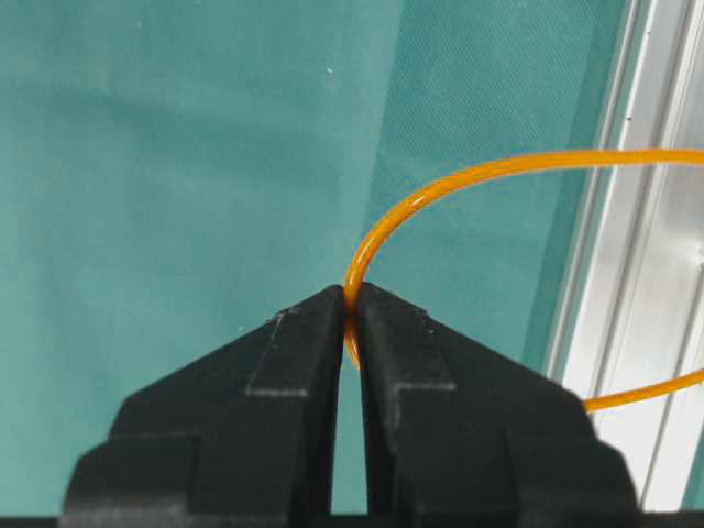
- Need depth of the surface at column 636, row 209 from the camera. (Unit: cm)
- It's 27.1cm away.
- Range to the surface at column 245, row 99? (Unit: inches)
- Depth: 11.5in.
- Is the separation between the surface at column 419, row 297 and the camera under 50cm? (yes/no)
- Yes
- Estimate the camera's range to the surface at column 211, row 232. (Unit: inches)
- About 12.0in.
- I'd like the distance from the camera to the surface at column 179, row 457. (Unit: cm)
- I'd estimate 7.1cm.
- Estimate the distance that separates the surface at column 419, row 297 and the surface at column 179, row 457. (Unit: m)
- Roughly 0.243m.
